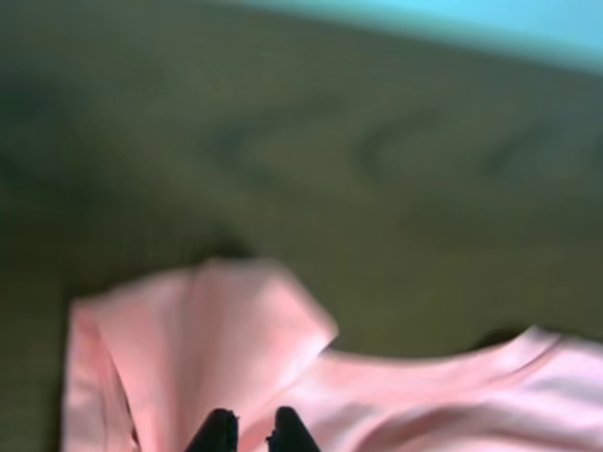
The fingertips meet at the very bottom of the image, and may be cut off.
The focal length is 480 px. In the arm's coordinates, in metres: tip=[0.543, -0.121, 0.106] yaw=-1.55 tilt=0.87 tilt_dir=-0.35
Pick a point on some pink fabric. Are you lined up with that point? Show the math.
Pink fabric: at (537, 429)
Going straight down, the gripper lands at: (134, 431)
Offset right in the image ~ 0.237 m
Offset up in the image ~ 0.004 m
Image right, in the arm's axes = (cos(yaw), sin(yaw)) = (cos(-1.55), sin(-1.55)) = (0.021, -1.000)
Image up, in the arm's axes = (-sin(yaw), cos(yaw)) = (1.000, 0.021)
Move = offset right * image right + offset up * image up = 0.237 * (0.021, -1.000) + 0.004 * (1.000, 0.021) = (0.009, -0.237) m
Goal = tip + move = (0.543, -0.121) + (0.009, -0.237) = (0.552, -0.358) m
Distance to move = sqrt(0.009**2 + (-0.237)**2) = 0.237 m
Lined up (within 0.02 m)? 0.237 >= 0.02, so no
